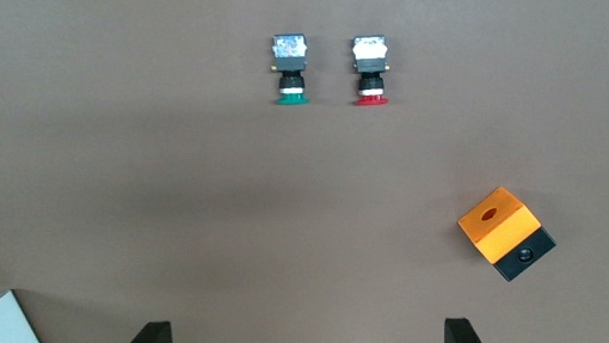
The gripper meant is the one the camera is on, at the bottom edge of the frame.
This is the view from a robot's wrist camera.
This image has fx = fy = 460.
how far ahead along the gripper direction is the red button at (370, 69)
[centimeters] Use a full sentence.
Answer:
Along the tool axis, the red button at (370, 69) sits beyond the tool tip by 38.1 centimeters.
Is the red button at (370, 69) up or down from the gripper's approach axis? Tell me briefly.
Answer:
The gripper should go up.
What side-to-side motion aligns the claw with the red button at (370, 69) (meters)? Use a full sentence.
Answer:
Measured left/right from the fingertips, the red button at (370, 69) sits 0.050 meters to the right.
